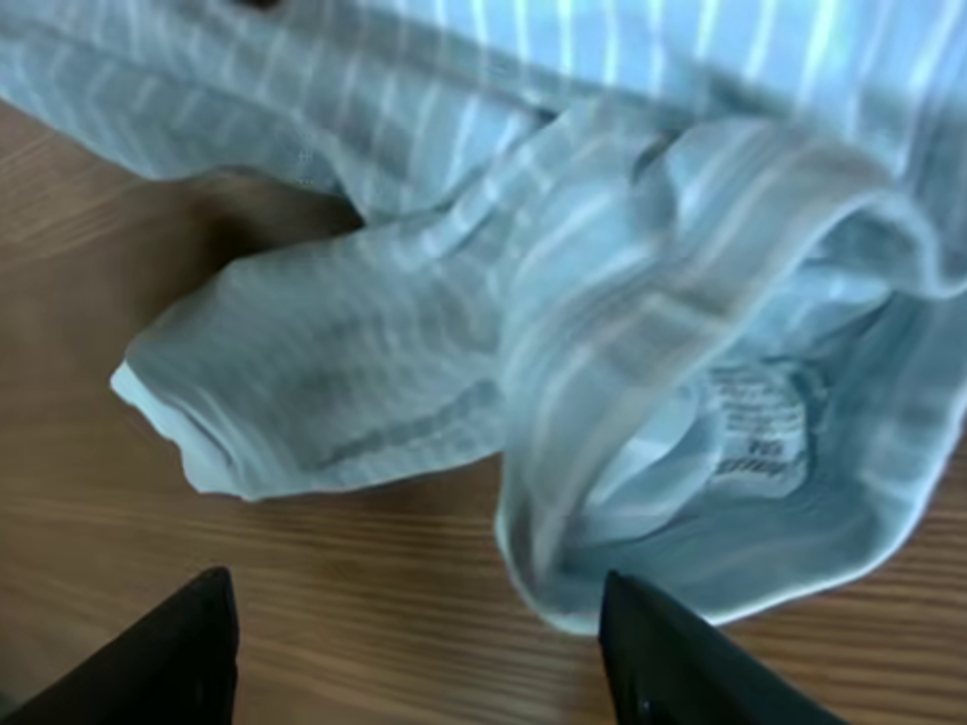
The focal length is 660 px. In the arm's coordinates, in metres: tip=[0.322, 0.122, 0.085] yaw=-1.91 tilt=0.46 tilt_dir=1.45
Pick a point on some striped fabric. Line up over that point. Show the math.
Striped fabric: at (748, 224)
Going straight down, the gripper lands at: (600, 325)
Gap right in the image ≈ 0.028 m
Gap up in the image ≈ 0.046 m
Image right, in the arm's axes = (cos(yaw), sin(yaw)) = (cos(-1.91), sin(-1.91)) = (-0.333, -0.943)
Image up, in the arm's axes = (-sin(yaw), cos(yaw)) = (0.943, -0.333)
Move = gap right · image right + gap up · image up = 0.028 · (-0.333, -0.943) + 0.046 · (0.943, -0.333) = (0.034, -0.042) m
New position = tip + move = (0.322, 0.122) + (0.034, -0.042) = (0.356, 0.080) m
Distance to move = √(0.034² + (-0.042)²) = 0.054 m
Lined up before the move (within 0.02 m)? 0.054 ≥ 0.02, so no
